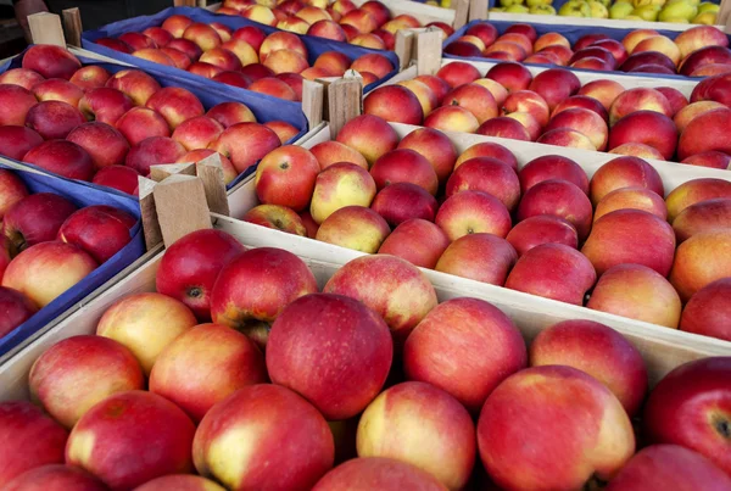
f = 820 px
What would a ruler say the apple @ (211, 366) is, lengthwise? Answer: 74 millimetres
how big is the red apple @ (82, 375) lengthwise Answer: 72 millimetres
